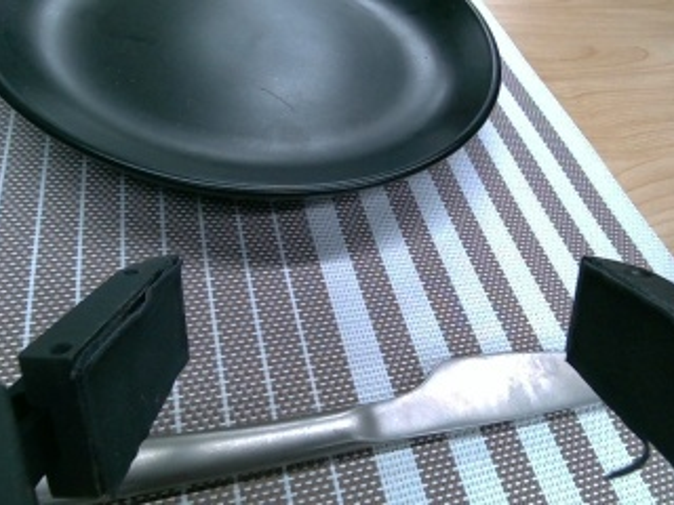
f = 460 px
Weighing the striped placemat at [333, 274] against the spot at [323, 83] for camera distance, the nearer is the striped placemat at [333, 274].
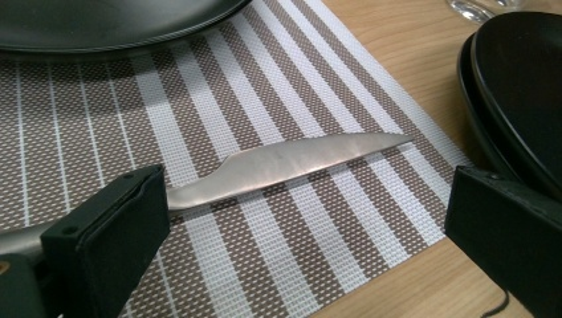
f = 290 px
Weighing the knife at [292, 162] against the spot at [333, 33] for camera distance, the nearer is the knife at [292, 162].
